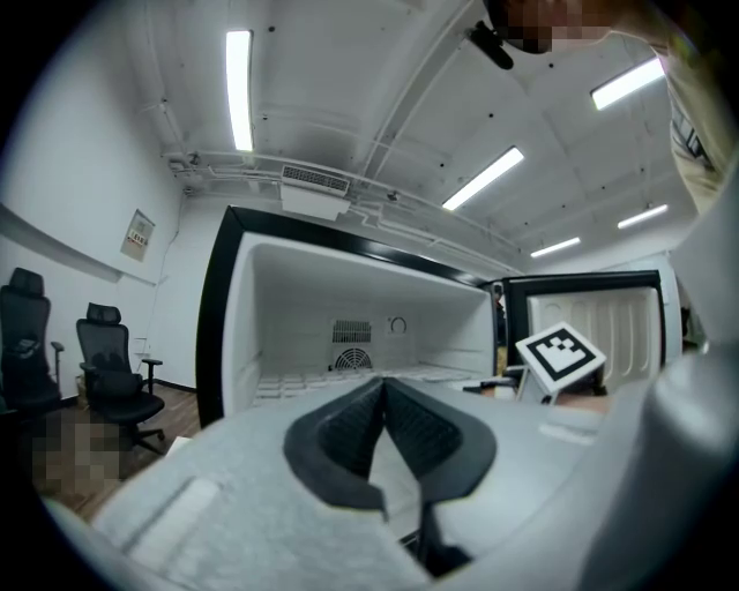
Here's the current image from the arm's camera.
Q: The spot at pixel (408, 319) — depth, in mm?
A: 442mm
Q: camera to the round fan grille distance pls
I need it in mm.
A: 343mm
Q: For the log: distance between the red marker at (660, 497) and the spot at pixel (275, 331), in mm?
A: red marker not visible
